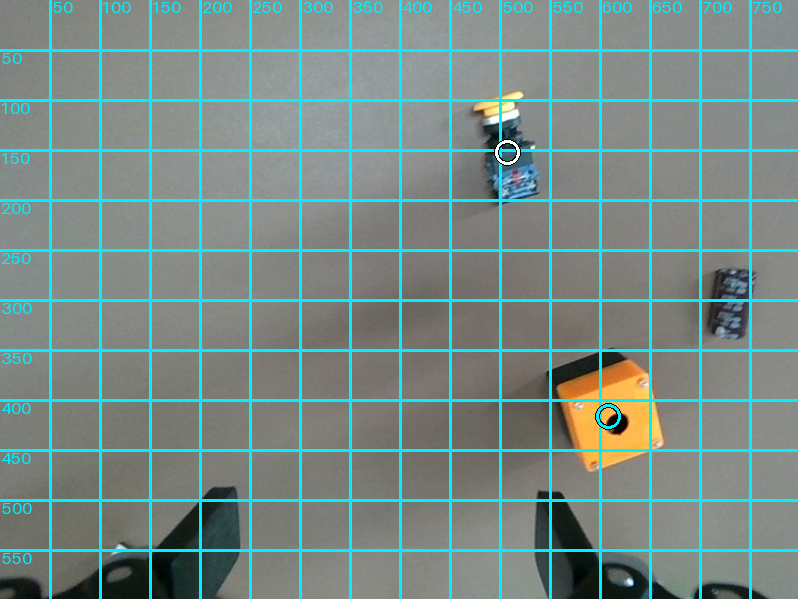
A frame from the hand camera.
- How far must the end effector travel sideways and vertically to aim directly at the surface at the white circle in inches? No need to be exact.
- 3 inches to the right, 6 inches up.
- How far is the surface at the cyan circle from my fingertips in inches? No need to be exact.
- ~13 inches.
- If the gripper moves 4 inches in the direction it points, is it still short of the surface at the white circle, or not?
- Yes.
